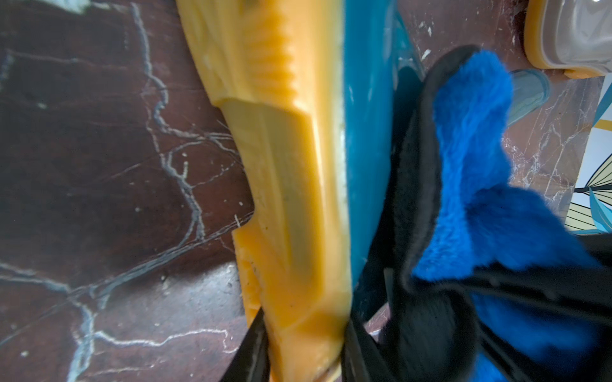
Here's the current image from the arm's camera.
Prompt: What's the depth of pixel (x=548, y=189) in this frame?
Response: 34.9 centimeters

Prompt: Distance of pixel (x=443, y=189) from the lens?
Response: 7.3 centimeters

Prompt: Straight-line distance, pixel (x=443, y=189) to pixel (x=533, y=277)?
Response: 4.4 centimeters

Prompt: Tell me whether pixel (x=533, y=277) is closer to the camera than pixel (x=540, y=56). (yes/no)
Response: yes

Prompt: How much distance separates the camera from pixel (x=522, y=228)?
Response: 8.0 centimeters

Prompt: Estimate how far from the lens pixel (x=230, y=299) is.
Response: 12.2 centimeters

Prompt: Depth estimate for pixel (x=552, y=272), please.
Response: 7.4 centimeters

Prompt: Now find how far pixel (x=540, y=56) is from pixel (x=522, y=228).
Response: 25.3 centimeters

